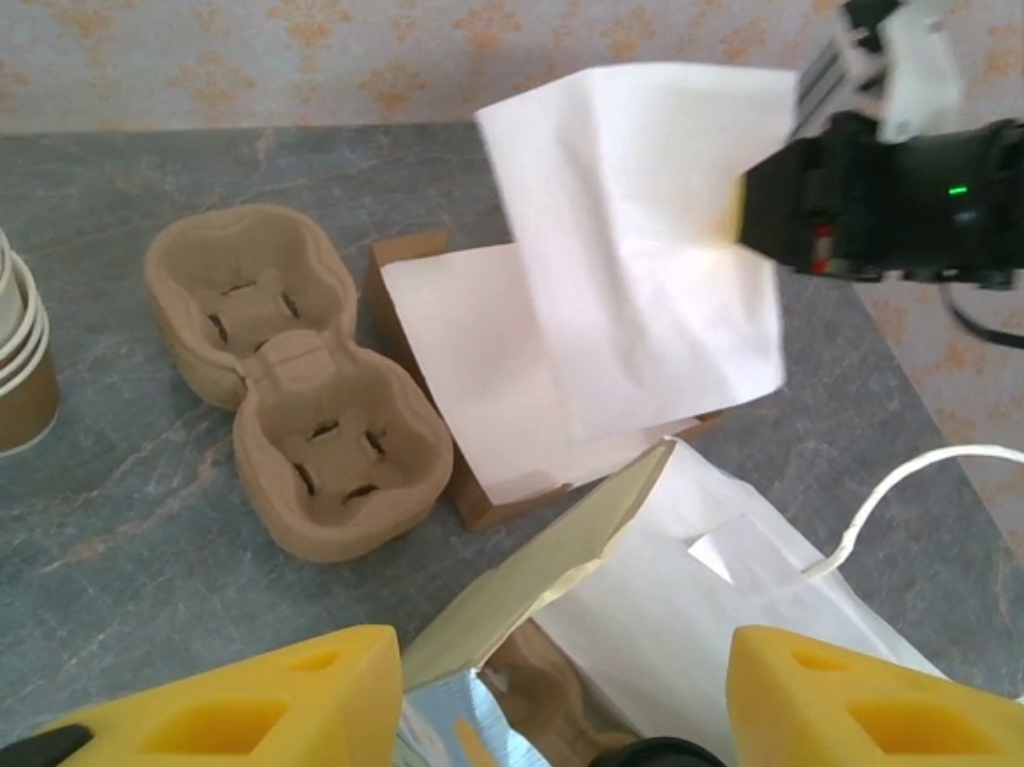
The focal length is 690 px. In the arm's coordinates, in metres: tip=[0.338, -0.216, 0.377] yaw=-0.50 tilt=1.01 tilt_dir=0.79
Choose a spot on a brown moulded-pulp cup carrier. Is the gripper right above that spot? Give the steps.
Brown moulded-pulp cup carrier: at (342, 444)
Where the gripper would land: (316, 747)
Offset right in the picture ≈ -0.014 m, after correcting for the viewing angle (in raw pixels, the point is right of the landing spot)
Offset up in the picture ≈ 0.163 m
Picture right, in the arm's axes = (cos(yaw), sin(yaw)) = (cos(-0.50), sin(-0.50)) = (0.878, -0.479)
Picture up, in the arm's axes = (-sin(yaw), cos(yaw)) = (0.479, 0.878)
Move = offset right * picture right + offset up * picture up = -0.014 * (0.878, -0.479) + 0.163 * (0.479, 0.878) = (0.066, 0.150) m
Goal = tip + move = (0.338, -0.216) + (0.066, 0.150) = (0.404, -0.066) m
Distance to move = sqrt(0.066^2 + 0.150^2) = 0.164 m
Lined up (within 0.02 m)? 0.164 >= 0.02, so no
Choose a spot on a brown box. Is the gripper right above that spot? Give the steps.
Brown box: at (479, 512)
Where the gripper would land: (316, 747)
Offset right in the picture ≈ 0.079 m
Offset up in the picture ≈ 0.138 m
Picture right, in the arm's axes = (cos(yaw), sin(yaw)) = (cos(-0.50), sin(-0.50)) = (0.878, -0.479)
Picture up, in the arm's axes = (-sin(yaw), cos(yaw)) = (0.479, 0.878)
Move = offset right * picture right + offset up * picture up = 0.079 * (0.878, -0.479) + 0.138 * (0.479, 0.878) = (0.135, 0.083) m
Goal = tip + move = (0.338, -0.216) + (0.135, 0.083) = (0.473, -0.133) m
Distance to move = sqrt(0.135^2 + 0.083^2) = 0.158 m
Lined up (within 0.02 m)? 0.158 >= 0.02, so no
